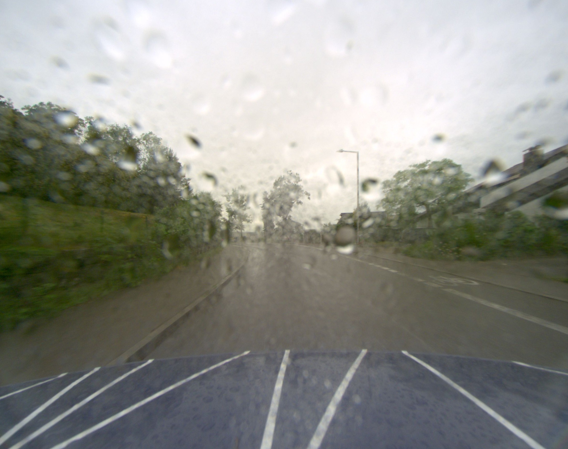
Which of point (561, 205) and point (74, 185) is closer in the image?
point (561, 205)

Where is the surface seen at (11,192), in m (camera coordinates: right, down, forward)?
(-12.85, -1.50, 11.09)

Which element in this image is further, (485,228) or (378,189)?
(378,189)

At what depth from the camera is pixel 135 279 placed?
6.63m

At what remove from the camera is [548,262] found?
7899mm

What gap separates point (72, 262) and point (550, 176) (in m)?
25.4

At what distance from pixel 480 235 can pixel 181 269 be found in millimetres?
13101

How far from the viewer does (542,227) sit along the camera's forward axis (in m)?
10.9

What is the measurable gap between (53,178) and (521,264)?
74.1ft

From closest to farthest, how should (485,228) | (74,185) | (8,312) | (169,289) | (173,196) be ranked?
(8,312) < (169,289) < (485,228) < (74,185) < (173,196)

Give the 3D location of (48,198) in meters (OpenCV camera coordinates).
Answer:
(-13.06, -1.39, 13.00)

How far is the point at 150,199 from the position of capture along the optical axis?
22547mm

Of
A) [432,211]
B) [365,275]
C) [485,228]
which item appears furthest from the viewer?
[432,211]

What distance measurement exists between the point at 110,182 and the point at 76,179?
3.20 metres

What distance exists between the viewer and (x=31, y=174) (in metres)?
11.9

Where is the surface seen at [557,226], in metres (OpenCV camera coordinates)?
(12.55, 0.10, 10.21)

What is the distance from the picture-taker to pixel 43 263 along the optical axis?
4395 millimetres

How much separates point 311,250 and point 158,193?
16520 millimetres

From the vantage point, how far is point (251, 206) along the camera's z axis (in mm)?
62513

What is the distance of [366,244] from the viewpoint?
62.7ft

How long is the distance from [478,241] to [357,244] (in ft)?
34.5

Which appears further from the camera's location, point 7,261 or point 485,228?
point 485,228

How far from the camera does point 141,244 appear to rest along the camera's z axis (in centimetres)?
727
